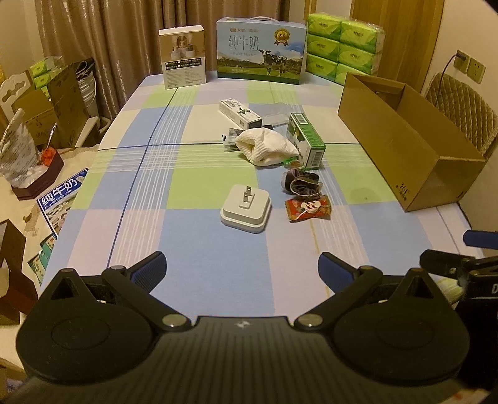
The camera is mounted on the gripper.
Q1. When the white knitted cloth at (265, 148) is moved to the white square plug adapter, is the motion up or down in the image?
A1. down

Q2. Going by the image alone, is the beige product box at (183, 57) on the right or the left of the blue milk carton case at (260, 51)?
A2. left

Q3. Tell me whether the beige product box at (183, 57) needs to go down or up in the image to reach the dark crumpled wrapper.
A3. down

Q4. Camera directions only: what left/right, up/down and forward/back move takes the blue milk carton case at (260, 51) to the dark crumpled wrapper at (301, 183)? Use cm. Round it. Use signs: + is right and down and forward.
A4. [3, 43, -28]

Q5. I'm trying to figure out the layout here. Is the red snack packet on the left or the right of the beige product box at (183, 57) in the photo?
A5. right

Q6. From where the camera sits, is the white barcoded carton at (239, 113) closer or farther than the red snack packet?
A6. farther

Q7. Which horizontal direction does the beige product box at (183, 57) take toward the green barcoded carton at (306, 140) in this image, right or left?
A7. right

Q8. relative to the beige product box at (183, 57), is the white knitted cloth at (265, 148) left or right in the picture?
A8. right

